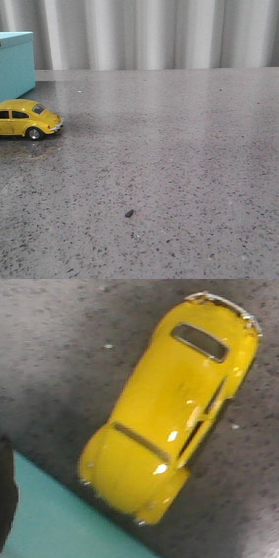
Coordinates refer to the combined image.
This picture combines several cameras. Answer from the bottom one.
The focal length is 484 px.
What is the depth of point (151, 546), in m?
0.23
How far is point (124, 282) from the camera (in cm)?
24.6
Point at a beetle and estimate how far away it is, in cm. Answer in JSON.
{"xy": [170, 405], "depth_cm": 19.7}
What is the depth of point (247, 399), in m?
0.23
